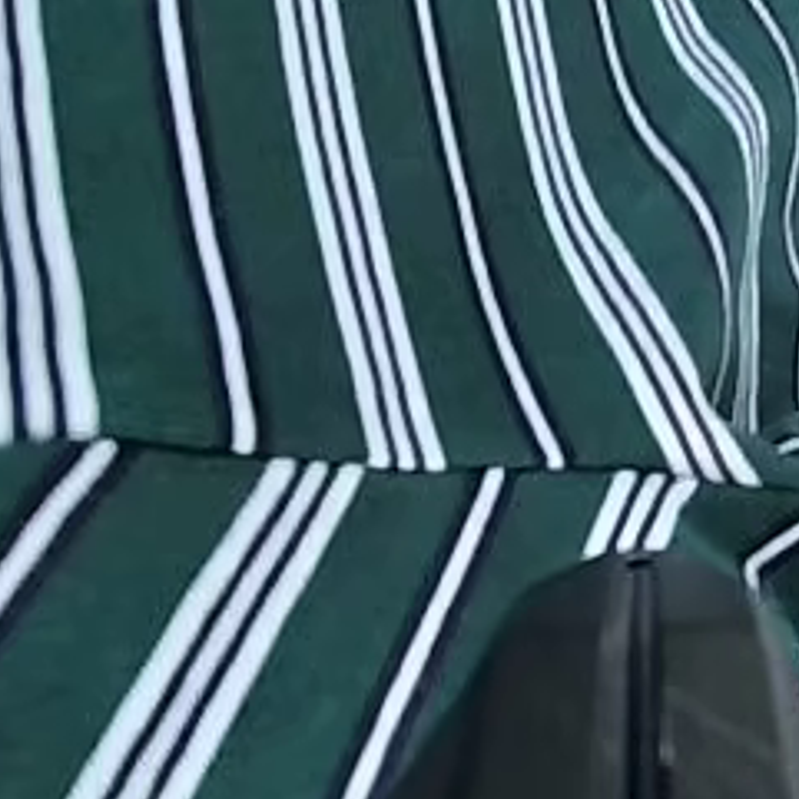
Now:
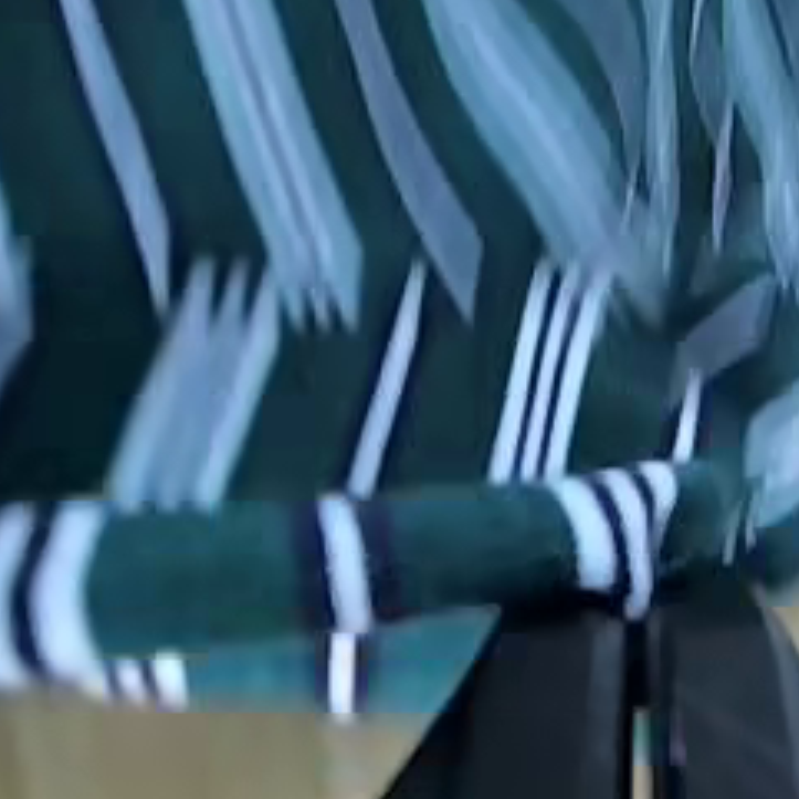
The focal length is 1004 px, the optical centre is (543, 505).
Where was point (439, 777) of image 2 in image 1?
on the gripper
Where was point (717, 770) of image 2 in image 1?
on the gripper
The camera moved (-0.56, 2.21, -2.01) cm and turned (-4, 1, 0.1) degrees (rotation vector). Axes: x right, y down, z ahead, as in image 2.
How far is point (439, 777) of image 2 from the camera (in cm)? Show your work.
Match in image 1: it moves with the camera, so can't triangulate
Depth ≈ 6.6 cm
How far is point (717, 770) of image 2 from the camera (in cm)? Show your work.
Match in image 1: it moves with the camera, so can't triangulate
Depth ≈ 6.4 cm
